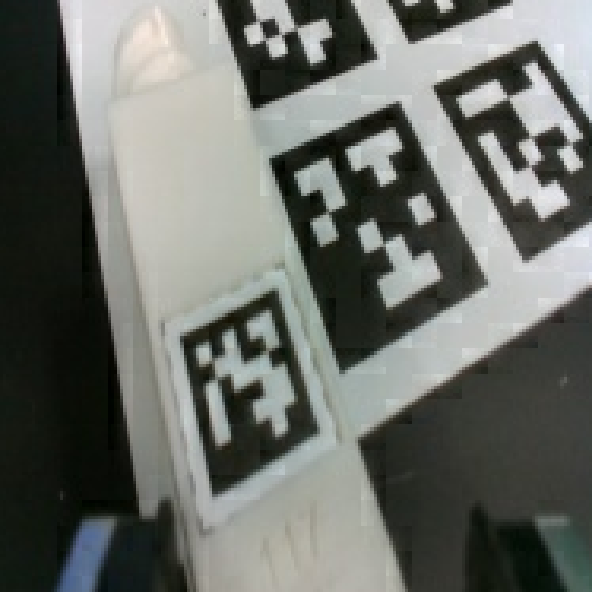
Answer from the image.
The estimated depth of the surface at (x=172, y=273) from the camera is 10 centimeters.
The real-world distance between the surface at (x=292, y=504) and the surface at (x=495, y=277) is approximately 9 centimeters.
From the lens, the surface at (x=454, y=191) is about 16 centimeters away.
The camera sees the surface at (x=292, y=504) at a depth of 8 centimeters.
Of the surface at (x=495, y=277) and the surface at (x=409, y=432), the one sitting further away is the surface at (x=495, y=277).
The actual distance between the surface at (x=454, y=191) and the surface at (x=409, y=432) is close to 5 centimeters.
The estimated depth of the surface at (x=492, y=296) from the camera is 14 centimeters.
